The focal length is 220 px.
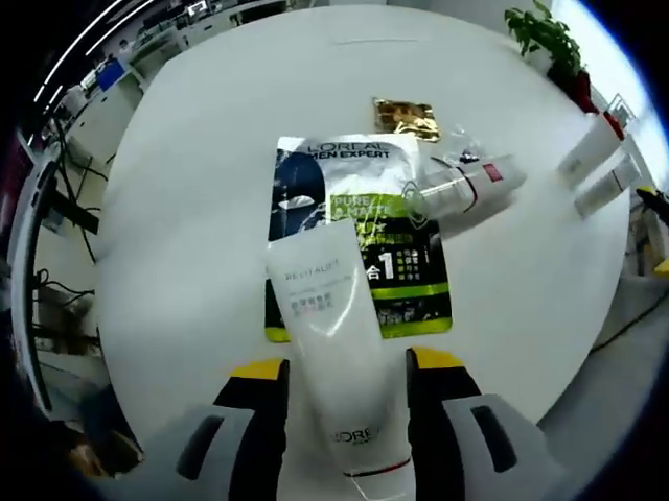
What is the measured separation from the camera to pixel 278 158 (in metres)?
0.167

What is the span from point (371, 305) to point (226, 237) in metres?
0.113

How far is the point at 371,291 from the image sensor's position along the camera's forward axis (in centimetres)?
13.3

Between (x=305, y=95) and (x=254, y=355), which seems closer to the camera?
(x=254, y=355)

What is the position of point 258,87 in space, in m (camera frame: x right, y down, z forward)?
(-0.104, -0.212, 0.216)

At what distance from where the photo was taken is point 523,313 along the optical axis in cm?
12.5

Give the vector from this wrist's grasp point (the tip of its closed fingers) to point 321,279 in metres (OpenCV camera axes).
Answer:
(-0.008, -0.034, 0.005)

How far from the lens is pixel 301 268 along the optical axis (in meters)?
0.133

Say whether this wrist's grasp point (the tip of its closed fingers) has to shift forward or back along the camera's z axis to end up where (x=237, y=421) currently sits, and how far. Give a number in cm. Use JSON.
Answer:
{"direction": "back", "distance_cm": 7.4}

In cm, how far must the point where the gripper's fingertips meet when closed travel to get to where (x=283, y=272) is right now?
5.0

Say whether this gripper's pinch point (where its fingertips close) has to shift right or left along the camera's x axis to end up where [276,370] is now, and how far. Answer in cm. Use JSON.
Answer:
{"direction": "left", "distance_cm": 2.5}

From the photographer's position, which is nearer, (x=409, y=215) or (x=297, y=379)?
(x=297, y=379)

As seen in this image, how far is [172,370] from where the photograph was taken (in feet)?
0.388

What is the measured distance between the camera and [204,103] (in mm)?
216

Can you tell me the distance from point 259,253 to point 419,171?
13.7 cm

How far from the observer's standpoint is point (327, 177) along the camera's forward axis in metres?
0.158

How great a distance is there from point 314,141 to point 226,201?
0.292 ft

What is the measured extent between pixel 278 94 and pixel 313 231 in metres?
0.189

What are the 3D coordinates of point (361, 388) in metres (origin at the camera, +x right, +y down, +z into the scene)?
(0.012, 0.078, 0.108)

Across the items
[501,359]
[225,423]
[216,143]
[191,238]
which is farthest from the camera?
[216,143]

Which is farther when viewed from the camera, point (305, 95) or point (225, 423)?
point (305, 95)

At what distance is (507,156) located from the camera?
14.0 cm

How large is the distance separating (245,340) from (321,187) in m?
0.119

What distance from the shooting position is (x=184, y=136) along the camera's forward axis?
0.638 ft

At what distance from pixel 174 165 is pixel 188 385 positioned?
8.51 inches

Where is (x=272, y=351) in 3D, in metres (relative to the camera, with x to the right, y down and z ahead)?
(-0.042, 0.063, 0.126)

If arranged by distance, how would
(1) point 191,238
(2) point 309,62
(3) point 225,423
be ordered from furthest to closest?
(2) point 309,62 > (1) point 191,238 > (3) point 225,423
